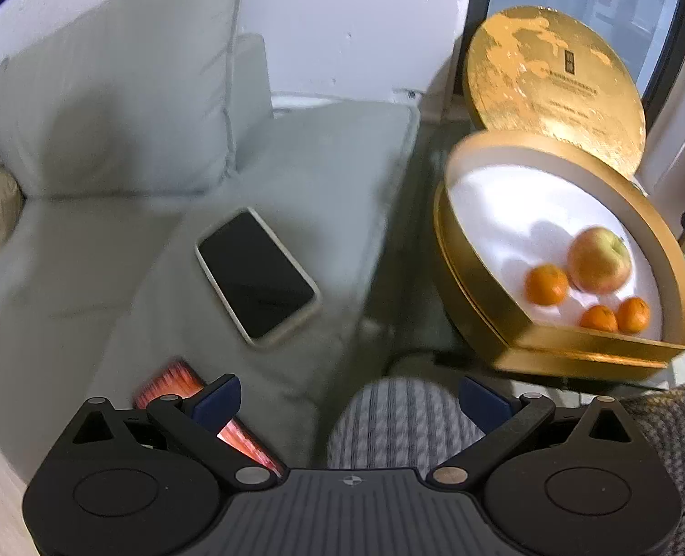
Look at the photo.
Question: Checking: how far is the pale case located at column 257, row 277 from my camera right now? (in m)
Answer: 0.325

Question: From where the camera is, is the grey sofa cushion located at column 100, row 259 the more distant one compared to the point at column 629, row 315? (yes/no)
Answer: Yes.

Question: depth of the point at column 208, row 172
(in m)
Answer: 0.466

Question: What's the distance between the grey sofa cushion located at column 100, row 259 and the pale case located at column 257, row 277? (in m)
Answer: 0.333

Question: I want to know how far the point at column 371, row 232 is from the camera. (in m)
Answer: 0.366

